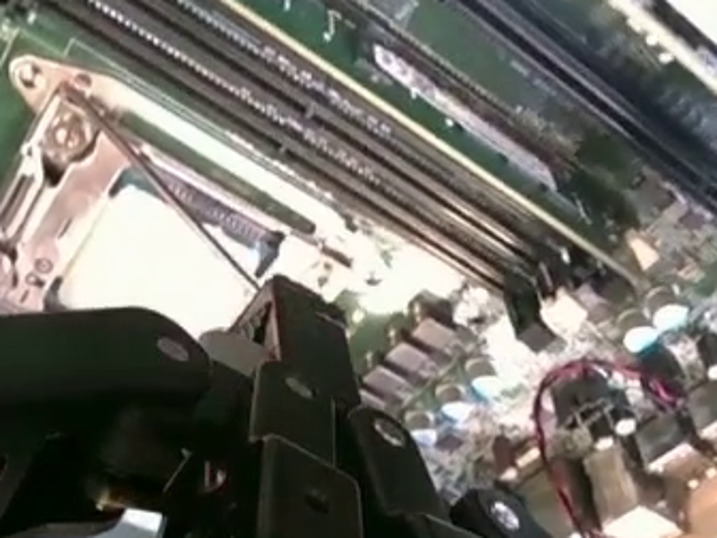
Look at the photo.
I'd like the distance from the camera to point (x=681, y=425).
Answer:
0.243 metres or so.
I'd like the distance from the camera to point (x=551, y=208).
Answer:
0.175 metres or so.
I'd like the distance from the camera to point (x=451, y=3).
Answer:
0.170 metres or so.
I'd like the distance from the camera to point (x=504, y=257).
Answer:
0.215 metres or so.
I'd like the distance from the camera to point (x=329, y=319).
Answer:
0.147 metres or so.
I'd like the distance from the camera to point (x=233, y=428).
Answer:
0.108 metres or so.
